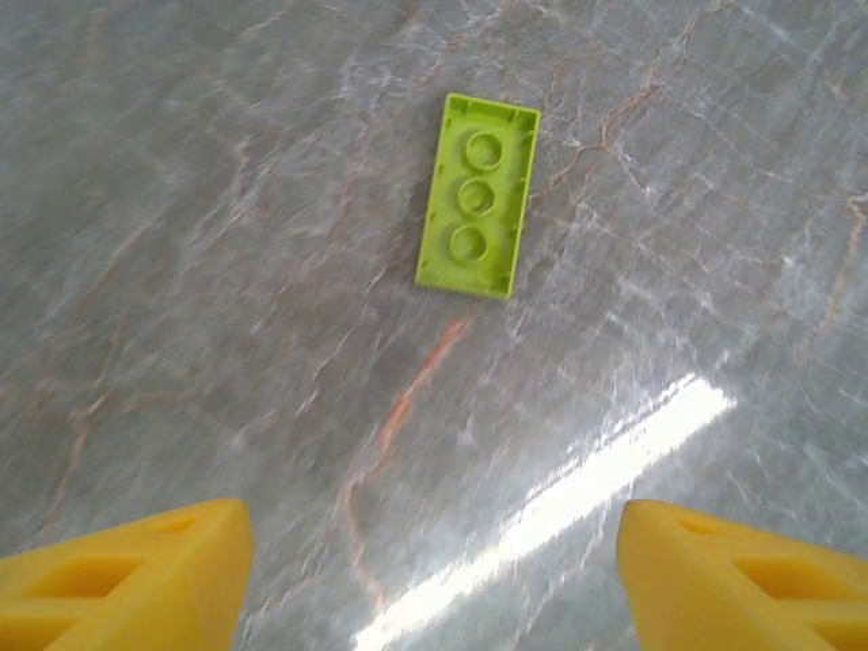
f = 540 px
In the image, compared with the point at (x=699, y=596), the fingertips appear higher.
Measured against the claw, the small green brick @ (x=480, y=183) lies right.
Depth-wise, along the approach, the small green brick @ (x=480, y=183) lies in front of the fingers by 11.1 cm.
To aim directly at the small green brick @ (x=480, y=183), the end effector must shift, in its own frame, up.
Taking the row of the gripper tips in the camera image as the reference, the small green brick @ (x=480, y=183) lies above it.
